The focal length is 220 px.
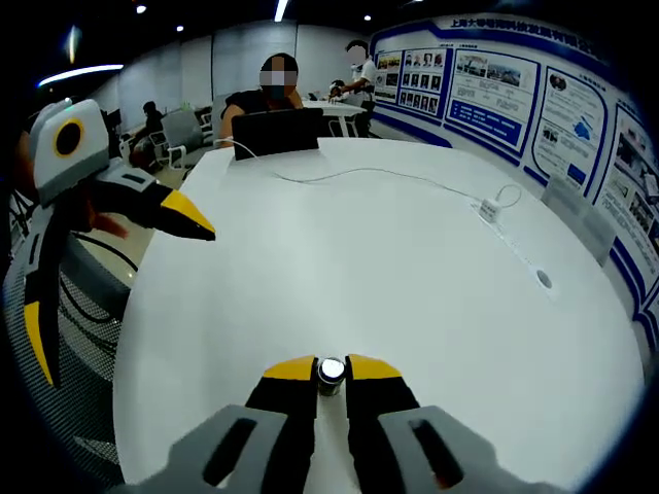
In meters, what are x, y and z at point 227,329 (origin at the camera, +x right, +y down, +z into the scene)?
(-0.094, 0.066, 0.167)

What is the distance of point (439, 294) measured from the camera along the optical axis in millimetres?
210

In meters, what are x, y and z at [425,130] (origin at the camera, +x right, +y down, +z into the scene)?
(1.318, -1.783, 2.518)

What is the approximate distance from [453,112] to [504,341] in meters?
2.83

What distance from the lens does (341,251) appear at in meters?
0.25

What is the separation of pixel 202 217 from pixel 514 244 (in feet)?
1.49

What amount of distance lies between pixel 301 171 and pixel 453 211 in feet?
1.01

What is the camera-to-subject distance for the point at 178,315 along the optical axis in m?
0.17

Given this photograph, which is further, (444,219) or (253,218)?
(444,219)

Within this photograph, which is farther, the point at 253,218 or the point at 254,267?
the point at 253,218

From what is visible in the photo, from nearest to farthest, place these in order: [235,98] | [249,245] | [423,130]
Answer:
[249,245]
[235,98]
[423,130]

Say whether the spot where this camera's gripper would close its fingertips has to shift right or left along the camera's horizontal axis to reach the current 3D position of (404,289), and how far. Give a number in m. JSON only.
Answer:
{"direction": "right", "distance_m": 0.069}

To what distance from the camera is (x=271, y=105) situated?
77.9 centimetres

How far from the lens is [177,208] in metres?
0.12

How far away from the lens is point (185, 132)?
1.55 metres

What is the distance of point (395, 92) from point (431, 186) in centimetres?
362.7

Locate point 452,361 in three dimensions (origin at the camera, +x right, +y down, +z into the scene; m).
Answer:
(0.106, 0.095, 0.155)

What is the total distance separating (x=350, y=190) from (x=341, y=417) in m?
0.33

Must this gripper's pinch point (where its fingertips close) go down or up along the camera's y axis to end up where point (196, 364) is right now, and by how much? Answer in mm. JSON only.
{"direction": "down", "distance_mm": 30}

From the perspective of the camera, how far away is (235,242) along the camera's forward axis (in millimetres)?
250

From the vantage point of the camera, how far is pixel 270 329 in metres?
0.17

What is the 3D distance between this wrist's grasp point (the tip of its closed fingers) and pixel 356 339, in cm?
5.0

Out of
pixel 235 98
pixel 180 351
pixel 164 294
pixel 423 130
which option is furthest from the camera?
pixel 423 130

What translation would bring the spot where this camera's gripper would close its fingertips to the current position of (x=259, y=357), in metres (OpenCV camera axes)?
(-0.063, 0.020, 0.028)

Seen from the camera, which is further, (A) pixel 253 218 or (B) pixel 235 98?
(B) pixel 235 98

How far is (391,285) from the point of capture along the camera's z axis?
21.7 centimetres

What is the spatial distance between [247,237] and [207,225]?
132 millimetres
